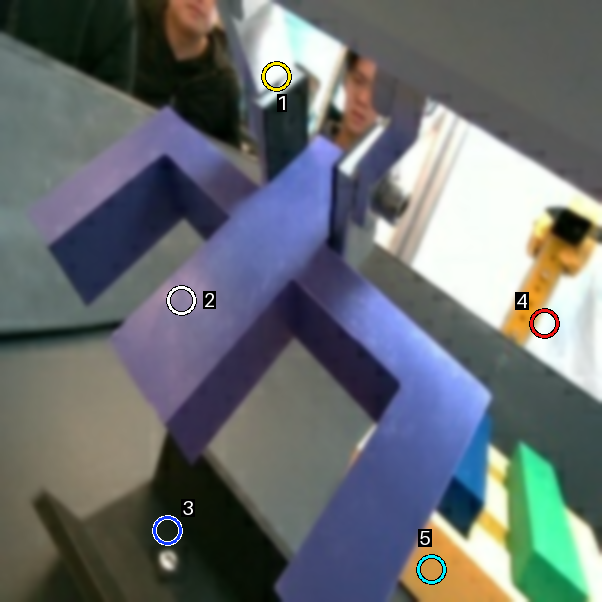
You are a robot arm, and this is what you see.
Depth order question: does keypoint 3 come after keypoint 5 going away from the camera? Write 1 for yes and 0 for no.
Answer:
0
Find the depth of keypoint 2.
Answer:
113 millimeters
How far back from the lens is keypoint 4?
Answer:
594 millimeters
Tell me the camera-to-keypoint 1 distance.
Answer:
130 millimeters
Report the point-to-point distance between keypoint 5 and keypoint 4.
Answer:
451 millimeters
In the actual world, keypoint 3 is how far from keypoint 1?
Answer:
208 millimeters
